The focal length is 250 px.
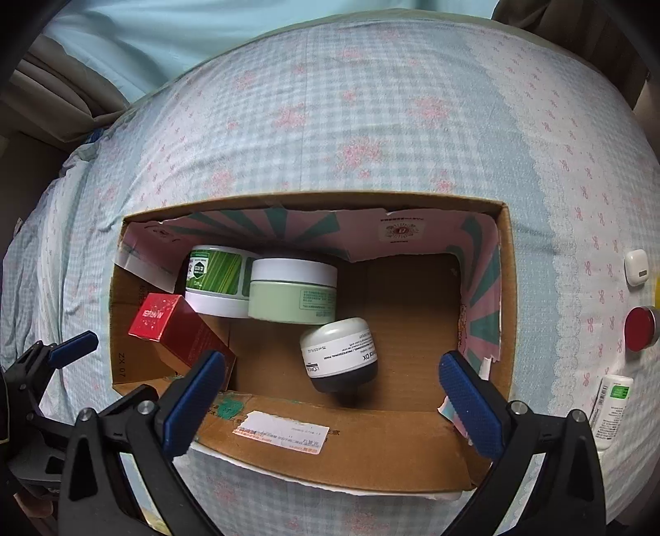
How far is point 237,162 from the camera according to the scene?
27.1cm

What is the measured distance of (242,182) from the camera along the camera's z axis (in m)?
0.264

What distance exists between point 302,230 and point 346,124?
0.159 metres

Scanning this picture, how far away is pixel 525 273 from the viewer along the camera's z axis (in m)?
0.184

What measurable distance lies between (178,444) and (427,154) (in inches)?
11.09

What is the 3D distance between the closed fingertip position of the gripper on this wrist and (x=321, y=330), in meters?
0.045

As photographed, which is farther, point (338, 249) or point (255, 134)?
point (255, 134)

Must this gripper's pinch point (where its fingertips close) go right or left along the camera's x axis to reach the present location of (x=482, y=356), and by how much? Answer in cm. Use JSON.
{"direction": "right", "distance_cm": 9.0}

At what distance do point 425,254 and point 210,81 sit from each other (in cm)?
48.1

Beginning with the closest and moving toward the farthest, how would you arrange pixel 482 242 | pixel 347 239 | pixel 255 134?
pixel 482 242, pixel 347 239, pixel 255 134

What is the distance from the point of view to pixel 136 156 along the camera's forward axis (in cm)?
34.8

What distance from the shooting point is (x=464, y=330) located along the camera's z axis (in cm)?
17.0

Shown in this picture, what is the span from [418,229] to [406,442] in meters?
0.145

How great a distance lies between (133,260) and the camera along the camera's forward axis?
0.195 metres

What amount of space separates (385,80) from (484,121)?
13.3cm

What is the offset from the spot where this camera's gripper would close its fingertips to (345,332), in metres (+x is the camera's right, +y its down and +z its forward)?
(0.009, -0.002, 0.041)

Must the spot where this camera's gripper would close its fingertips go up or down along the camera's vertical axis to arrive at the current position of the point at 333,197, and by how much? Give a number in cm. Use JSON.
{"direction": "up", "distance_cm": 8.2}

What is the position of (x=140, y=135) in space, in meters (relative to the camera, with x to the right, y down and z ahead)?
(-0.414, -0.317, 0.361)

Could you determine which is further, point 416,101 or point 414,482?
point 416,101

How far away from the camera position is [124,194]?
13.34 inches

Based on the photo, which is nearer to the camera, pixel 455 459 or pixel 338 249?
pixel 455 459

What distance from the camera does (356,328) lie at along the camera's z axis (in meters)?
0.175

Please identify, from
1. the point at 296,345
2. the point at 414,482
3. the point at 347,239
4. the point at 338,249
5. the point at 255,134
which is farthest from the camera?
the point at 255,134

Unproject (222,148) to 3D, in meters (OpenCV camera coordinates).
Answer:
(-0.145, -0.178, 0.282)

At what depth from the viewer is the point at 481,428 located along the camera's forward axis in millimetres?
66

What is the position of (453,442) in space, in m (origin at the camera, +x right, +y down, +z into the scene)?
(0.084, 0.111, 0.133)

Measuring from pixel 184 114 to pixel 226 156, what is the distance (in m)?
0.196
